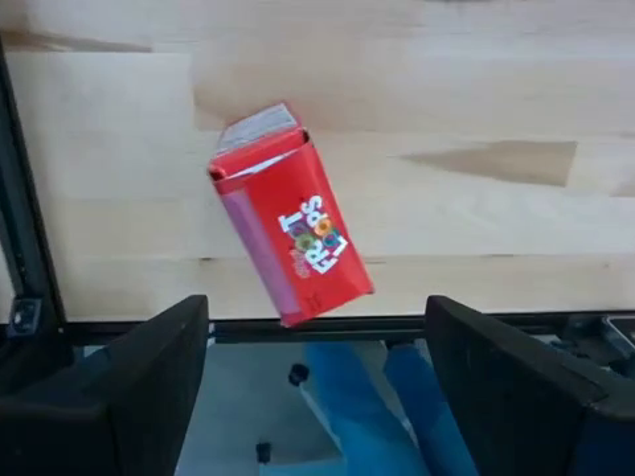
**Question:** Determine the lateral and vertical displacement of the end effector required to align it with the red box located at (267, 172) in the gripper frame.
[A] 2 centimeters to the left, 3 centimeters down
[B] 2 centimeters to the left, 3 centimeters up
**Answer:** B

